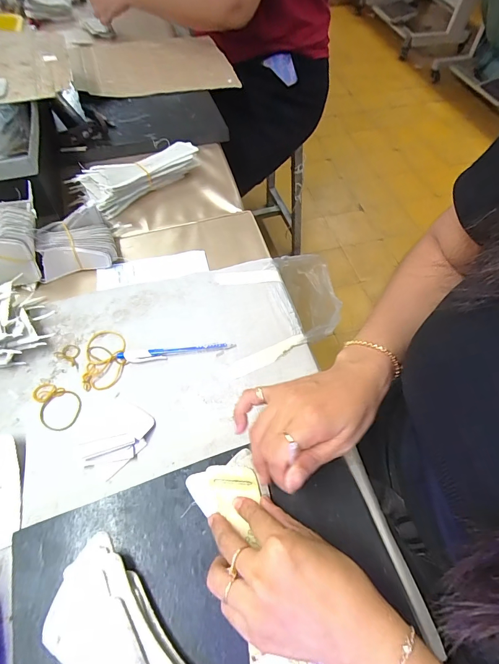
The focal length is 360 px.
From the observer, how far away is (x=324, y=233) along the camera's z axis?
1.529m

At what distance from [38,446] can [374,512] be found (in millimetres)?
348

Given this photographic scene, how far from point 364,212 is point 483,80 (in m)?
1.372

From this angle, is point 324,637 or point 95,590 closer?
point 324,637

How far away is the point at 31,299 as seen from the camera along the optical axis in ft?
1.488

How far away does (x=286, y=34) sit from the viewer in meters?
0.820

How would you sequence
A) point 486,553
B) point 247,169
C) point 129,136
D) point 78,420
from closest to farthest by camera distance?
point 486,553, point 78,420, point 129,136, point 247,169

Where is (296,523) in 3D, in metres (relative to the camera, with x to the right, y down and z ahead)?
(0.037, 0.152, 0.283)

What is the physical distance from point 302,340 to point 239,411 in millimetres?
156

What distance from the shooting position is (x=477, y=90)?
210.6 cm

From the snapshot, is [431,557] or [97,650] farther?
[431,557]

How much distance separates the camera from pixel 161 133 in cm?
62.5

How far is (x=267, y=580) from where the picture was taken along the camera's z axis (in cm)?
23.2

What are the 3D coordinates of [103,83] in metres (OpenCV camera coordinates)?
(-0.283, -0.482, 0.688)

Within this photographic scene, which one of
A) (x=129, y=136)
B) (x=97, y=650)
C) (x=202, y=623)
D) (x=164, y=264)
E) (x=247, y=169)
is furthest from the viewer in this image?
(x=247, y=169)

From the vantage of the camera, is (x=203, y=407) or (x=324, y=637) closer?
(x=324, y=637)

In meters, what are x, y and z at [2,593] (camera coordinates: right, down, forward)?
(-0.215, 0.227, 0.309)

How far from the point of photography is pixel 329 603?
226 millimetres

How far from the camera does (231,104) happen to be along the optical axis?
761 millimetres

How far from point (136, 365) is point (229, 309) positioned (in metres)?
0.134

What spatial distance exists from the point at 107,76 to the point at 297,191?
69.3 cm

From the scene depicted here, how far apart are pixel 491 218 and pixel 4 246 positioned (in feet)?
1.527

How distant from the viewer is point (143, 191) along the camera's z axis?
56.7 cm
